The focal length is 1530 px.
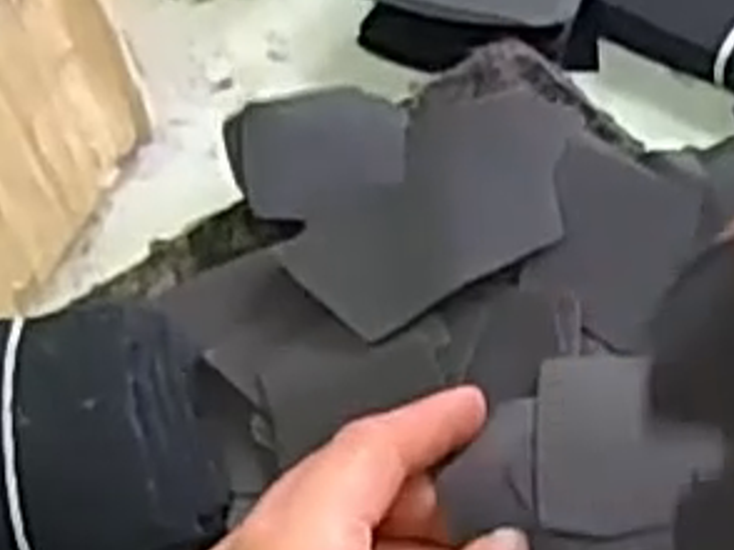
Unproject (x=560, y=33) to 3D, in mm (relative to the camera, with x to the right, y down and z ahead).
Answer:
(67, -83, 530)

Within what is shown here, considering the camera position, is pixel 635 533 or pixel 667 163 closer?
pixel 635 533

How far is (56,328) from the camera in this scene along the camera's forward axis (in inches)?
16.81

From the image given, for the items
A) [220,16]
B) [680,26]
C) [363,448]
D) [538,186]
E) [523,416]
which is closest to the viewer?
[363,448]

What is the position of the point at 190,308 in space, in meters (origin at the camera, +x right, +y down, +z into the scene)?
(-0.053, 0.010, 0.463)

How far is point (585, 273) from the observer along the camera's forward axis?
42.2 cm

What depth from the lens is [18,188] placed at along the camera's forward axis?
0.47 meters

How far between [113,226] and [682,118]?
0.20 m

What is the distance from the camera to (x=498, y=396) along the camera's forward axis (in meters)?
0.40

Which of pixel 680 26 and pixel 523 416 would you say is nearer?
pixel 523 416

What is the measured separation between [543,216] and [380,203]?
4.9cm

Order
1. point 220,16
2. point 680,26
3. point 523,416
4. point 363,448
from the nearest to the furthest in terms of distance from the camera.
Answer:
1. point 363,448
2. point 523,416
3. point 680,26
4. point 220,16

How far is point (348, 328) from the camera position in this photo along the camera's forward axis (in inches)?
17.11

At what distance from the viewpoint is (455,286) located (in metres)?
0.43

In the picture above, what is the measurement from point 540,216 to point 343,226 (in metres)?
0.06

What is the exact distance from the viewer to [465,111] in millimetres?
449

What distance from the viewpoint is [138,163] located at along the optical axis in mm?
532

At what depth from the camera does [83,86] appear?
48.2 centimetres

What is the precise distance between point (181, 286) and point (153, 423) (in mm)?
68

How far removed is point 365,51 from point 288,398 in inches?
6.61

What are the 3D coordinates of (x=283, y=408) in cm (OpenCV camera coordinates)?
(-2.3, 3.7, 42.9)

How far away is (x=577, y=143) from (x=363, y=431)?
12.7 centimetres

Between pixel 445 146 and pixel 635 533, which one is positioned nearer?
pixel 635 533
